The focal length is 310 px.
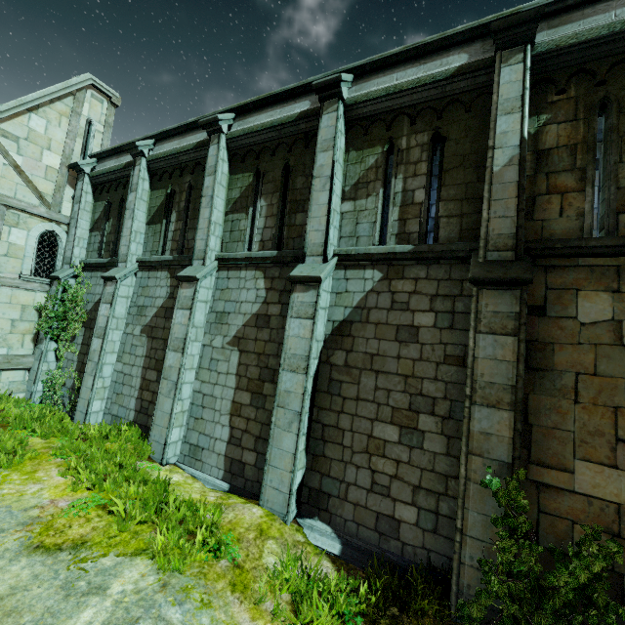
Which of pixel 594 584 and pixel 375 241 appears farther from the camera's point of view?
pixel 375 241

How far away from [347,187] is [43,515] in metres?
8.52

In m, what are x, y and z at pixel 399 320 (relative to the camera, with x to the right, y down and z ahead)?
(1.75, 0.17, 6.26)

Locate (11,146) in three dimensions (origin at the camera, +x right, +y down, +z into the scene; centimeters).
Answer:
(-1070, -588, 1110)

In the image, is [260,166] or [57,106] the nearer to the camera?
[260,166]

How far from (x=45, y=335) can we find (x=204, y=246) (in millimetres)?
7753

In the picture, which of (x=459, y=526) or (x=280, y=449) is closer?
(x=459, y=526)

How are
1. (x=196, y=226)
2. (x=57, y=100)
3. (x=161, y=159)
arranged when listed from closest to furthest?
(x=196, y=226)
(x=161, y=159)
(x=57, y=100)

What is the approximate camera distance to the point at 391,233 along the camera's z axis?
22.1 ft

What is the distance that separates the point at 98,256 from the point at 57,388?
507cm

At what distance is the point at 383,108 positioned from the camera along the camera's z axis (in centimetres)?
703

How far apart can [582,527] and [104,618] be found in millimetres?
6010

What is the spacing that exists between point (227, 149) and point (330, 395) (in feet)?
24.8

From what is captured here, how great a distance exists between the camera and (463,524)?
15.5ft

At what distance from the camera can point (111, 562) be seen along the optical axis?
14.3ft

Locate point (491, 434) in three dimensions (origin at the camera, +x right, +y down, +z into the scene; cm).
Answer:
(274, 186, 478)

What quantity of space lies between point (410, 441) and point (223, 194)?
801 centimetres

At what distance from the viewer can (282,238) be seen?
8055 millimetres

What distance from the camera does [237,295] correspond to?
8398 mm

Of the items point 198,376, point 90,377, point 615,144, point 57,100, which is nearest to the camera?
point 615,144

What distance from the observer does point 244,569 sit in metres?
4.74

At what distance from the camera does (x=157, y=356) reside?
9.35 meters

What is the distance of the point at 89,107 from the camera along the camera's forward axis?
13180mm
